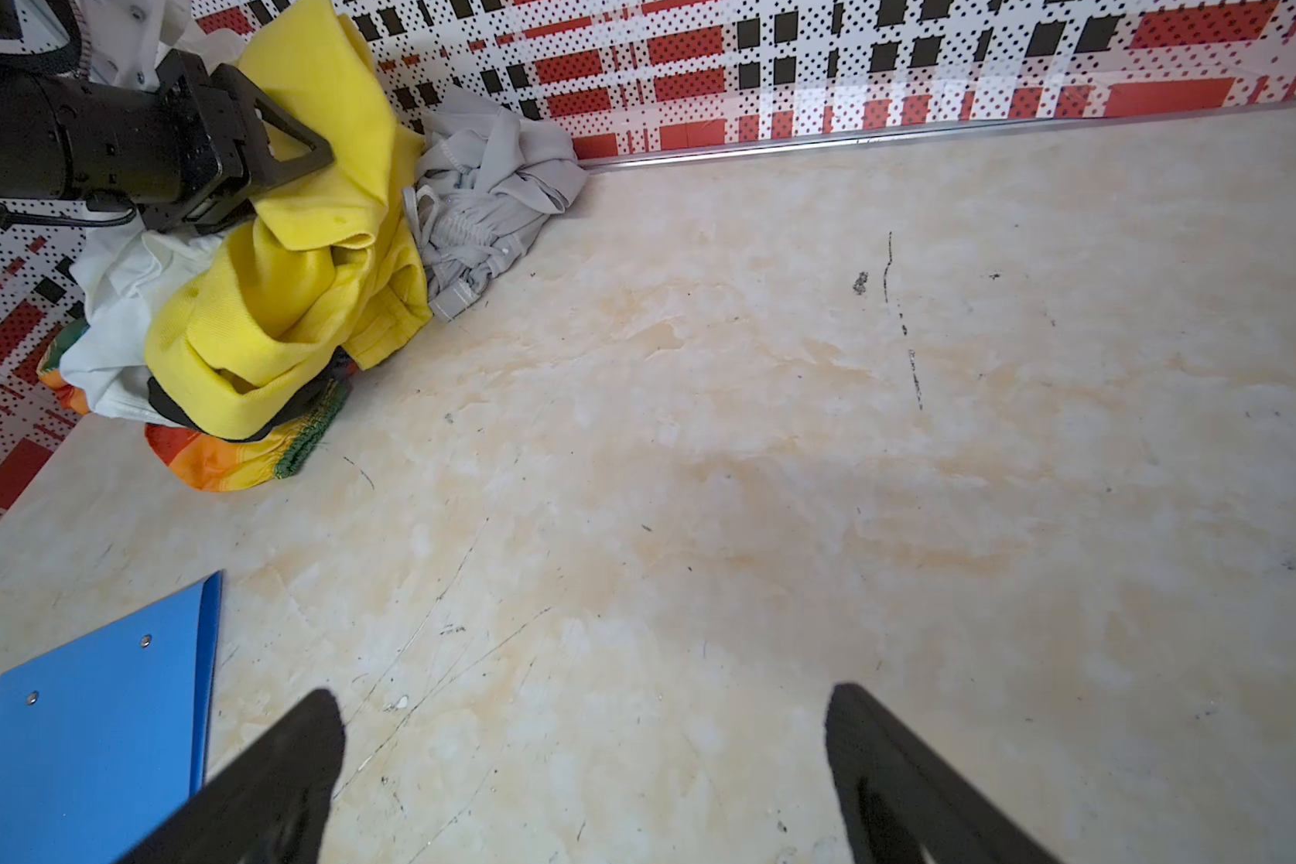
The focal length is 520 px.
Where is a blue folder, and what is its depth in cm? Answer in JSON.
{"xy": [98, 724], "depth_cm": 33.5}
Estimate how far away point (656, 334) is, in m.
0.388
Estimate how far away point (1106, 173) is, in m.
0.355
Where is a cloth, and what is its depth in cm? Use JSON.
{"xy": [315, 279], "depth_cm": 35.0}
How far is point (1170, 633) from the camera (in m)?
0.225
